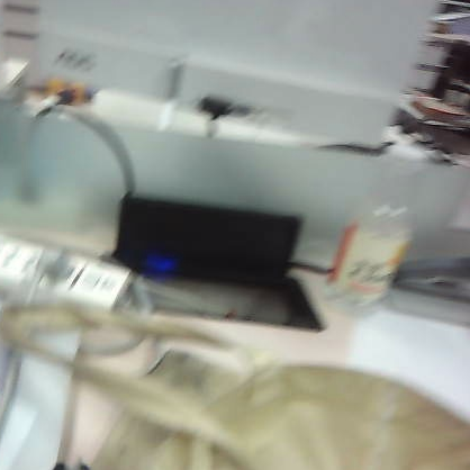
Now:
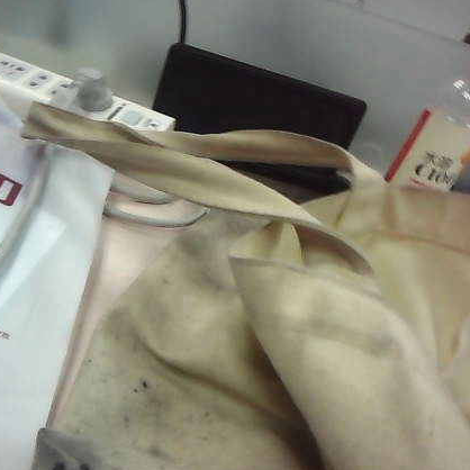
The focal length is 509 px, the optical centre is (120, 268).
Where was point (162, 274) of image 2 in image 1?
[120, 444]
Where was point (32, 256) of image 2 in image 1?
[7, 457]
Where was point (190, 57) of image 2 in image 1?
[140, 205]
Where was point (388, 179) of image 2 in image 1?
[333, 281]
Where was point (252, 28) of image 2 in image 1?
[192, 169]
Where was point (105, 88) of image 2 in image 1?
[66, 260]
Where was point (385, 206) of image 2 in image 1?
[285, 381]
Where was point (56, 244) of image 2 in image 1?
[28, 437]
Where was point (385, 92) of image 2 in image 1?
[319, 202]
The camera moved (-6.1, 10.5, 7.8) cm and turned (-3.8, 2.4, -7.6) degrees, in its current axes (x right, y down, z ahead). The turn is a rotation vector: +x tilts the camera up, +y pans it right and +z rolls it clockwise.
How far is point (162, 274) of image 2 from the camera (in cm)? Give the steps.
Match in image 1: (120, 444)
Lens distortion: small
With the camera's turn undone = (120, 444) rotated by (3.8, -2.4, 7.6) degrees = (78, 404)
Shift in y = 404 - 274 = 130 px
Pixels from centre = 404 - 268 = 136 px
Depth = (focal length * move down - pixels from centre * move ahead) / shift = (509 * 10.5 - 136 * 7.8) / 130 = (5344.5 - 1060.8) / 130 = 4283.7 / 130 = 33.0 cm
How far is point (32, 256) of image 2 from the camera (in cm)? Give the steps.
Match in image 1: (7, 457)
Lens distortion: small
With the camera's turn undone = (7, 457) rotated by (3.8, -2.4, 7.6) degrees = (-35, 404)
Shift in y = 404 - 256 = 148 px
Pixels from centre = 404 - 268 = 136 px
Depth = (focal length * move down - pixels from centre * move ahead) / shift = (509 * 10.5 - 136 * 7.8) / 148 = (5344.5 - 1060.8) / 148 = 4283.7 / 148 = 28.9 cm
